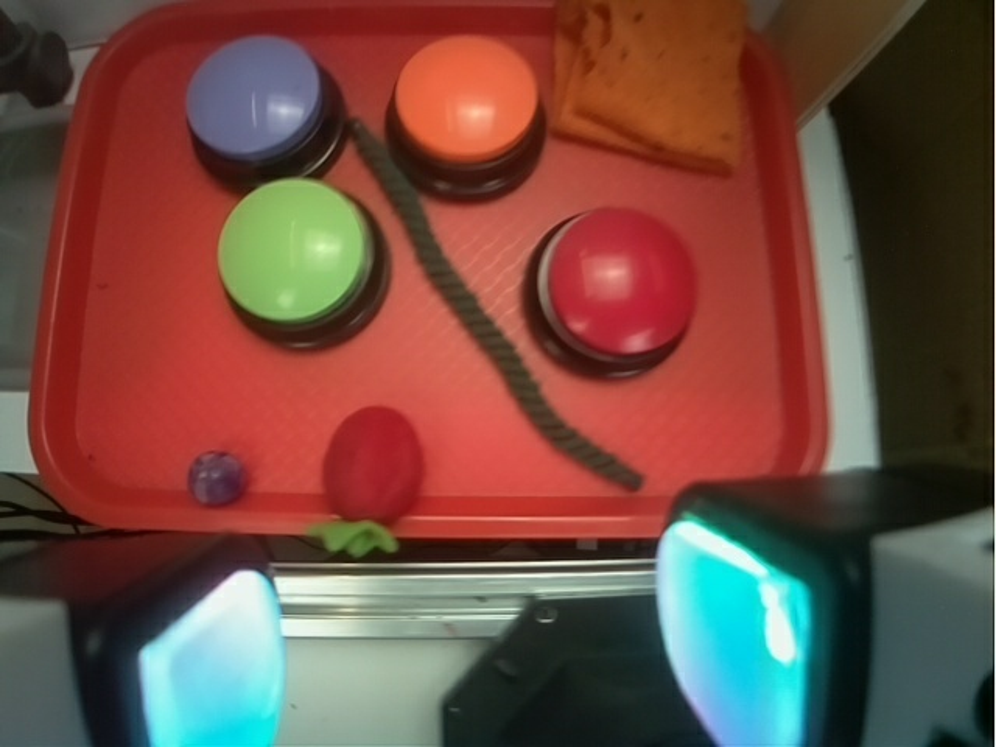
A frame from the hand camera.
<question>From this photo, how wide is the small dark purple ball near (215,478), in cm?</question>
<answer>2.6 centimeters</answer>
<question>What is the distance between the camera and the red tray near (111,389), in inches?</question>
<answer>10.2 inches</answer>
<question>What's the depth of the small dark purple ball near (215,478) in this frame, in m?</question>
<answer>0.233 meters</answer>
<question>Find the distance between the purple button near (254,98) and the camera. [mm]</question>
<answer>253 millimeters</answer>
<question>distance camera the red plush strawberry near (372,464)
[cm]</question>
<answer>22.3 centimeters</answer>
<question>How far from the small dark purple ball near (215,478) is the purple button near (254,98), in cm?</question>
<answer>19.0 centimeters</answer>
